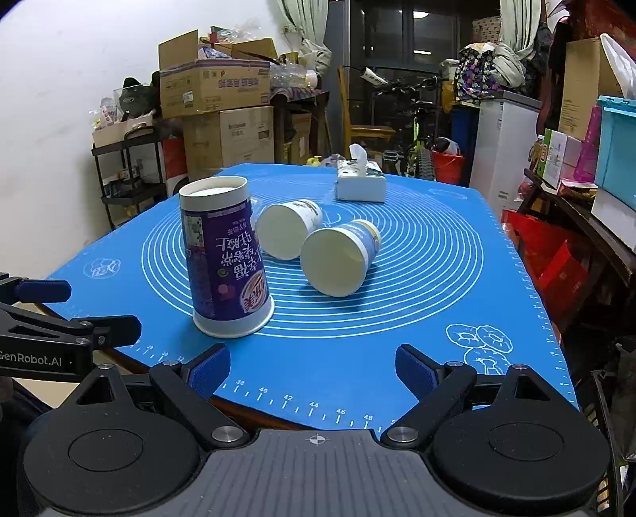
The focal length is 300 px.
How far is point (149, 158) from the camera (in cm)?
117.2
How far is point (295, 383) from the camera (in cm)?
21.8
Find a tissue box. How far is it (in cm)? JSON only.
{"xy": [361, 181], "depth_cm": 52.6}
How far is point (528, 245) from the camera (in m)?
0.95
